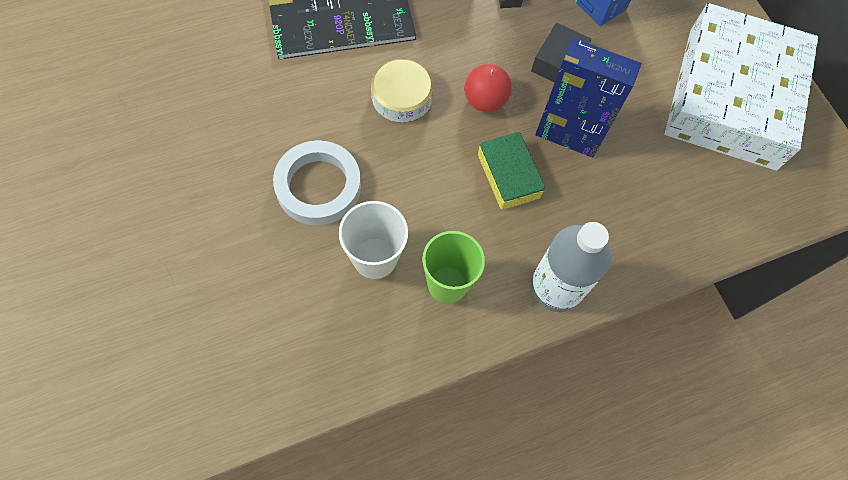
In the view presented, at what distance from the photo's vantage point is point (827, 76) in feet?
3.557

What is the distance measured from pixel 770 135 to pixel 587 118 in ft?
0.808

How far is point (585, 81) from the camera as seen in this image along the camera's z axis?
80.5 centimetres

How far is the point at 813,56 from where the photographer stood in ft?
3.089

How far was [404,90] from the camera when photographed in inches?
36.29

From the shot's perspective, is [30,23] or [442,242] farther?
[30,23]

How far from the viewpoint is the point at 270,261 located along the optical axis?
0.859 meters

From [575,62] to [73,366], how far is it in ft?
2.237

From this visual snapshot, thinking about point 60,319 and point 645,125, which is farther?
point 645,125

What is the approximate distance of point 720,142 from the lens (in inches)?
36.51

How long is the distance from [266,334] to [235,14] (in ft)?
1.588

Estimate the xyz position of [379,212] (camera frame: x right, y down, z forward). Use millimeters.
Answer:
(-53, -33, 818)

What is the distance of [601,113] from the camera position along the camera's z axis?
84.4 cm

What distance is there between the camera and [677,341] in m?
1.528

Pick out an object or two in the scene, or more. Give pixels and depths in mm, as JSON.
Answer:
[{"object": "box", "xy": [743, 87], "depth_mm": 917}, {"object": "can", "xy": [402, 90], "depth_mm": 922}]

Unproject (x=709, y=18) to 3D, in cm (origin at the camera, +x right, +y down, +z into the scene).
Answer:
(40.0, -31.0, 95.8)

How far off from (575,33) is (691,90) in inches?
7.07

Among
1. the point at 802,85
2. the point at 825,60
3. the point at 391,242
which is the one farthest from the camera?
the point at 825,60
